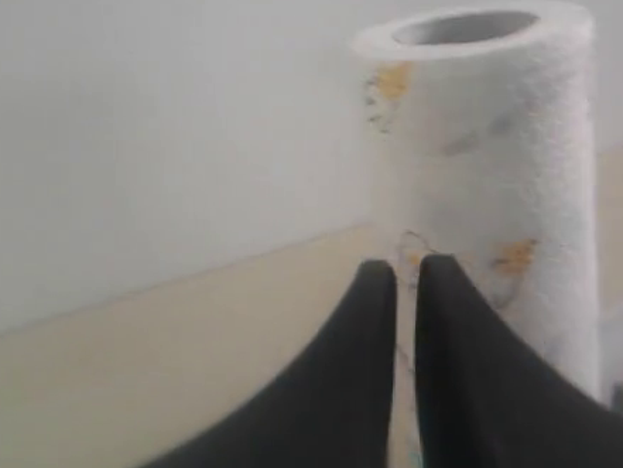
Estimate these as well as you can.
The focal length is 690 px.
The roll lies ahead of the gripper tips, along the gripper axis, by 10 cm.
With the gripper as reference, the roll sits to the right.
